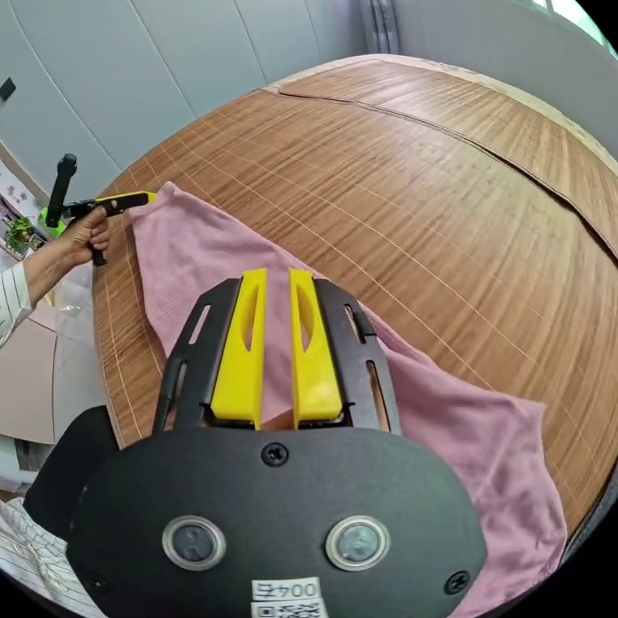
### Is point (321, 185) nearer to the point the photo was taken from than point (122, 131)?
Yes.

### From the camera's viewpoint, is point (121, 183) closer in than point (381, 147)?
No.

### What is the depth value of point (422, 178)? Reply in plain English.
Measured from the camera, point (422, 178) is 0.374 m away.

### How far back from the lens is point (377, 185)? Reply in plain English.
The depth of point (377, 185) is 0.382 m.

